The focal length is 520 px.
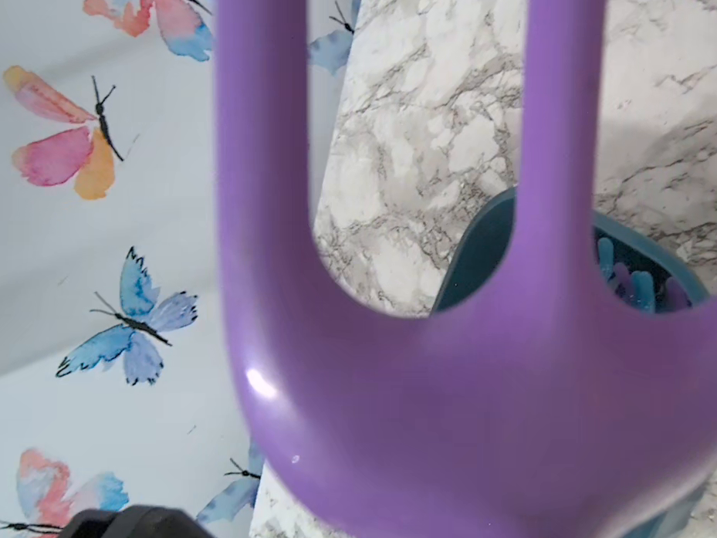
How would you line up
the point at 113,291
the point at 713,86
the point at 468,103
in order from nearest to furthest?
the point at 713,86 < the point at 468,103 < the point at 113,291

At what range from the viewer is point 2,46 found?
597 mm

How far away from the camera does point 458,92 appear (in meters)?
0.428

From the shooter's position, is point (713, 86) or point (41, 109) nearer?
point (713, 86)

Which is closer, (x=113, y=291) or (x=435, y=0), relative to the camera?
(x=435, y=0)

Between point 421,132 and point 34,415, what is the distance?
485 millimetres

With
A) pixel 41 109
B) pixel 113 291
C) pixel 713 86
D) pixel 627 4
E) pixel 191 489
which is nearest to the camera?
pixel 713 86

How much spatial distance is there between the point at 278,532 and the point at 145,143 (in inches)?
16.30

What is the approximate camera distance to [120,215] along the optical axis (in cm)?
64.8

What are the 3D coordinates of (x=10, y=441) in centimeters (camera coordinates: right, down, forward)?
(-33.4, 16.6, 63.2)

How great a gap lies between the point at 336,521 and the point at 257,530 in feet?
1.993

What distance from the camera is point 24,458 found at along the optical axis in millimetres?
639

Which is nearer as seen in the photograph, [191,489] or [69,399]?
[69,399]

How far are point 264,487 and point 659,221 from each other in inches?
21.11

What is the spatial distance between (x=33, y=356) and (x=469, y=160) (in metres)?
0.491

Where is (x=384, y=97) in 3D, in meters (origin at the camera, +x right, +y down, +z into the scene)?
(0.032, -0.158, 0.540)

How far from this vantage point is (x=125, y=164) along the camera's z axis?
0.646 m

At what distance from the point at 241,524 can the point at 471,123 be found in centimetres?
58.9

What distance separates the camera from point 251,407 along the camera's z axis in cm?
8.8

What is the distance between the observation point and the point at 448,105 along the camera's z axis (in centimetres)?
43.8

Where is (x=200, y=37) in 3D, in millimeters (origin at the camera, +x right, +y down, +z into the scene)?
(-159, -234, 659)

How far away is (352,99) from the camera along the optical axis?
607mm

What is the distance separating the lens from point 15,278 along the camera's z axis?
62.0cm
